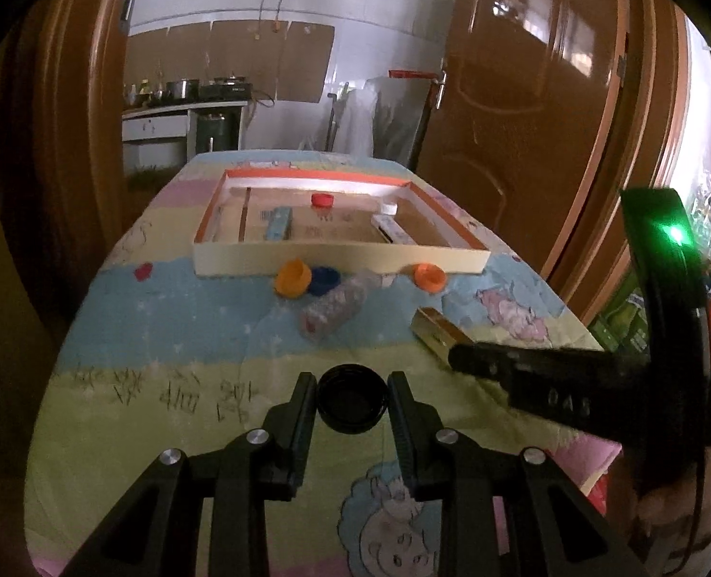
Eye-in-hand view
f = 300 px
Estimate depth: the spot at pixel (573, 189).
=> 19.7 inches.
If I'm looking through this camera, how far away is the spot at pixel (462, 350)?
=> 6.6 inches.
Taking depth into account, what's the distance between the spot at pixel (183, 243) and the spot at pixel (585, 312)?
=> 30.0 inches.
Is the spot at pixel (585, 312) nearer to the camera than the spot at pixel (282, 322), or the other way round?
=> The spot at pixel (282, 322).
